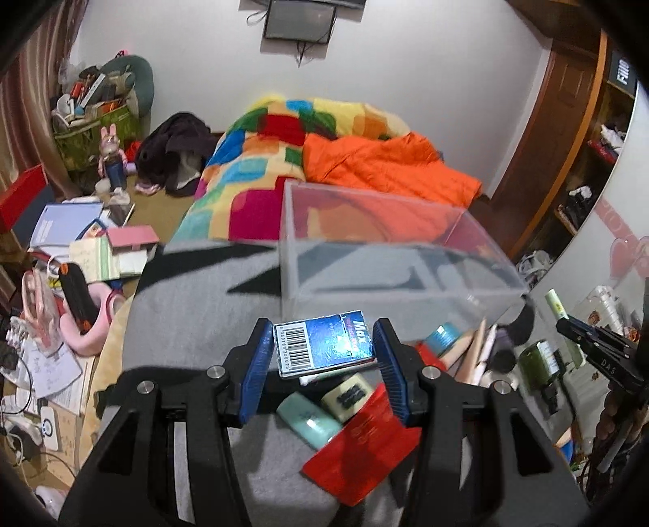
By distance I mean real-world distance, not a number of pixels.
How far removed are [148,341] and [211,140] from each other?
2.689 feet

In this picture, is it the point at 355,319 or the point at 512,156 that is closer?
the point at 355,319

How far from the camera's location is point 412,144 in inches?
25.34

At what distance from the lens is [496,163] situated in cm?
190.3

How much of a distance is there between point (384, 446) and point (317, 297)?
0.373 feet

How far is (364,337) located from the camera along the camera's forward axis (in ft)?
0.381

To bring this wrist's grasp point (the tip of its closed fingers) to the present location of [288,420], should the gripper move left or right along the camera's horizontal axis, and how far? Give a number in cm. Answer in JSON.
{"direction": "left", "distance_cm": 2.5}

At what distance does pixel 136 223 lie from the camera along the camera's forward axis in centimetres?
62.6

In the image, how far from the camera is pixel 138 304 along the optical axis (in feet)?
0.650

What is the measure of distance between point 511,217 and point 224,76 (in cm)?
260.1

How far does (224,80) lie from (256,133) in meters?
1.023

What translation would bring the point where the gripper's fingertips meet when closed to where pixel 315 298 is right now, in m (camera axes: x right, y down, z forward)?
(-0.005, -0.012, 0.021)

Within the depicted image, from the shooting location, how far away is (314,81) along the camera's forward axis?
1.323 meters

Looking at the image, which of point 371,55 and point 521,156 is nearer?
point 371,55

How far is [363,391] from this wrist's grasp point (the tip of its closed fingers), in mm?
75

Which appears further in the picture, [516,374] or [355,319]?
[516,374]

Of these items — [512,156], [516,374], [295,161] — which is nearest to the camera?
[516,374]

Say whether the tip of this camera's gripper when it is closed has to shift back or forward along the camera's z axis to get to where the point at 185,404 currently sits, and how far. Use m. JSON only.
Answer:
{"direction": "back", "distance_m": 0.071}

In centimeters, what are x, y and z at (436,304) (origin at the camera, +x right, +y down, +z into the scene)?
(8.9, 3.4, 18.3)

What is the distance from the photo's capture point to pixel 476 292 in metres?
0.187

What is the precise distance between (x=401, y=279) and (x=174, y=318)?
0.252m

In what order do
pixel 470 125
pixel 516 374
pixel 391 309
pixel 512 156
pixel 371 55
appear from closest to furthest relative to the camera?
1. pixel 391 309
2. pixel 516 374
3. pixel 371 55
4. pixel 470 125
5. pixel 512 156

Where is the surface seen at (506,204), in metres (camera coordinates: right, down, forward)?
(1.747, -0.553, 1.889)

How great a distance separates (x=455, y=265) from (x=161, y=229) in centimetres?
75.3

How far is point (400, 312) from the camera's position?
0.181m

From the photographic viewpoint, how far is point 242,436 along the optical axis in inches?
5.30

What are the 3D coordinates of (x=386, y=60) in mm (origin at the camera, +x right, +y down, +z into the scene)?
(411, -1350, 1224)
